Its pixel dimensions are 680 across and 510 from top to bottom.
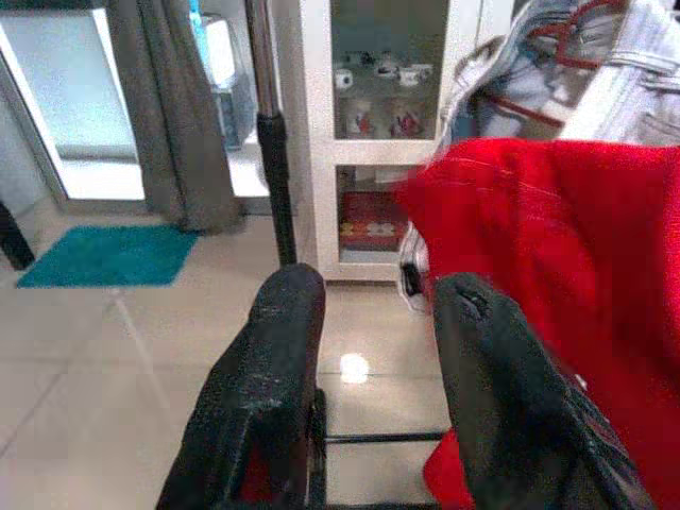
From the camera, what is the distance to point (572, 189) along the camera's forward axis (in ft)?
0.713

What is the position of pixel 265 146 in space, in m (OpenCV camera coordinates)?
(-0.087, -0.121, 0.473)

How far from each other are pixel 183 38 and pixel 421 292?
3.404 ft

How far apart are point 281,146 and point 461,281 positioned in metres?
0.408

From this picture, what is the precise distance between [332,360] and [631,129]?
2.806ft

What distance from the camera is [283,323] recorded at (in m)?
0.073

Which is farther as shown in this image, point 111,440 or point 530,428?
point 111,440

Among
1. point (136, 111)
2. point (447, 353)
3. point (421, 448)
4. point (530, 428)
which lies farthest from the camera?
point (136, 111)

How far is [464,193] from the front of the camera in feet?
0.859

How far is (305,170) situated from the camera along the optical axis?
3.612 ft

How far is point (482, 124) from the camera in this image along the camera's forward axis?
0.457m

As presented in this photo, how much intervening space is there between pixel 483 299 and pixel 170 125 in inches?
52.79

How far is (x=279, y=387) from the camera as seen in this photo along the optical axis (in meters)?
0.061

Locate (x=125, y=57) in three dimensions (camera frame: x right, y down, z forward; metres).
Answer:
(-0.585, -0.532, 1.145)

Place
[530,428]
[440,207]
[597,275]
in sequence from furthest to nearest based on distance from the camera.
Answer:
[440,207] → [597,275] → [530,428]

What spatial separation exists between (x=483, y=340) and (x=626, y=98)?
1.269ft

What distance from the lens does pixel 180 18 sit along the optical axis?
3.633ft

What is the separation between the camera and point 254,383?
0.205 feet

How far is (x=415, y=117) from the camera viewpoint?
1012 mm

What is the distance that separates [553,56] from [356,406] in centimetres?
79.6

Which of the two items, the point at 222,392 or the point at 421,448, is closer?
the point at 222,392

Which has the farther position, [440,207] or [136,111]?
[136,111]

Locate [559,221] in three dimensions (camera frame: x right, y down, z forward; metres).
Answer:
(0.114, -0.018, 0.226)
